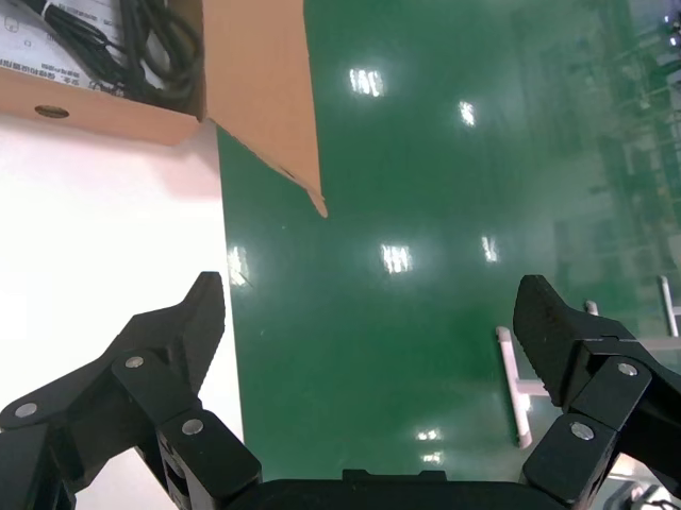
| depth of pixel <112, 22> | 34.6 centimeters |
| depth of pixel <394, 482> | 7.0 centimeters |
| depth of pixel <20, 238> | 29.4 centimeters |
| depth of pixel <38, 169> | 30.6 centimeters |
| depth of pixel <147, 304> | 33.3 centimeters |
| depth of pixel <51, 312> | 29.8 centimeters |
